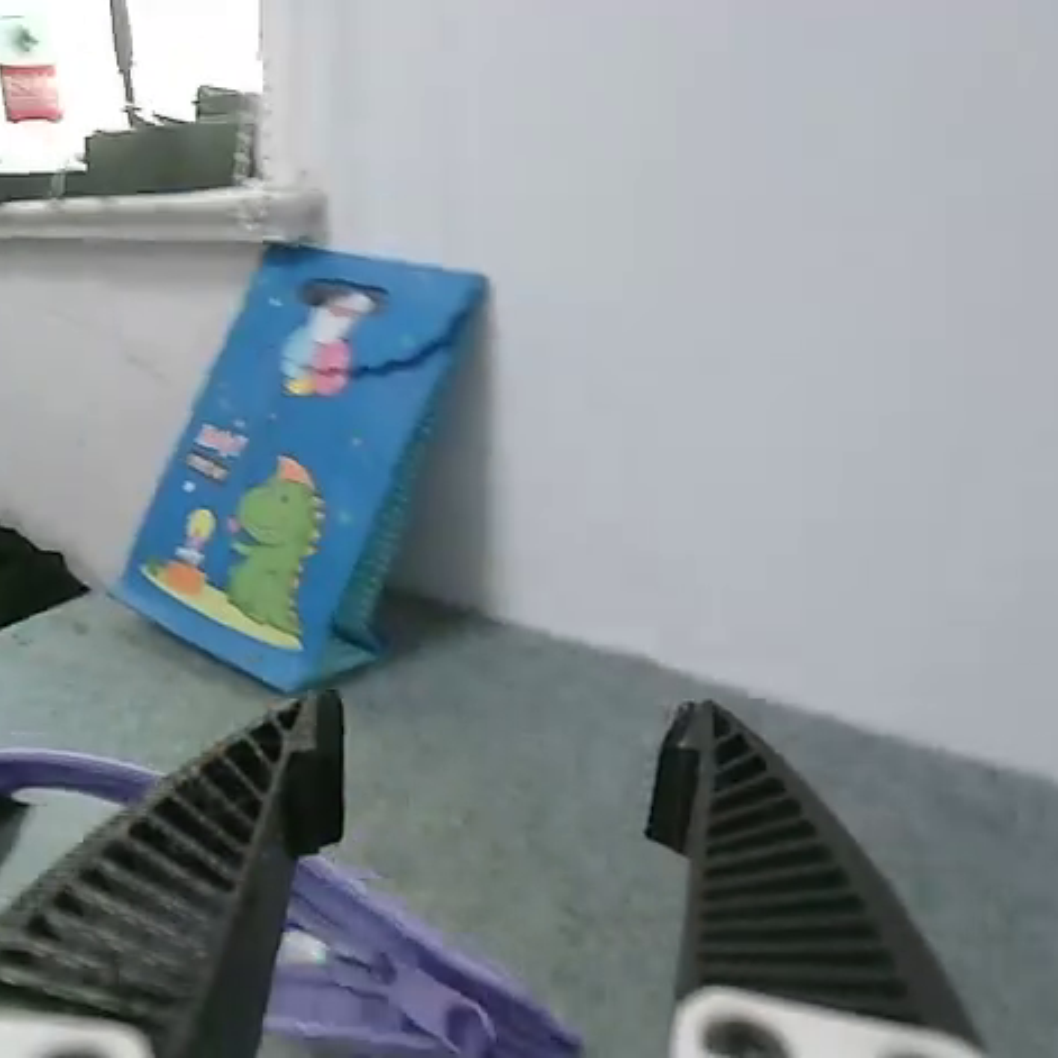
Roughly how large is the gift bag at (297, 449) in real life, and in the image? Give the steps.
Actual size ≈ 26.6 cm
Endpoints: (231, 664), (358, 256)
Size in the image = sqrt((358 - 231)^2 + (664 - 256)^2) = 427 px
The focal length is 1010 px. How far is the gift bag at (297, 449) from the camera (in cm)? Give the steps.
Distance = focal length * actual size / size in the image = 1010 * 26.6 / 427 = 62.9 cm
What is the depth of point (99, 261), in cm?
88.7
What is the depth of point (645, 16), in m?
0.49
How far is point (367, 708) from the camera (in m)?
0.56
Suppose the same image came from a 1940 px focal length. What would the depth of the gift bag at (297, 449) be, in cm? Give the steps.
Distance = focal length * actual size / size in the image = 1940 * 26.6 / 427 = 120.9 cm
